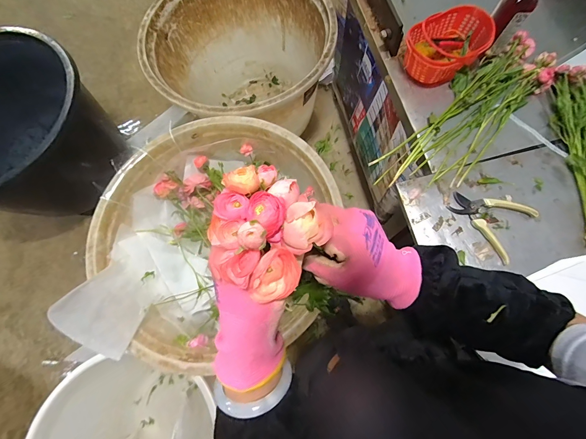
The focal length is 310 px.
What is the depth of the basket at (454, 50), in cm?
75.9
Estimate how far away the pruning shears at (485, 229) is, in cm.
64.3
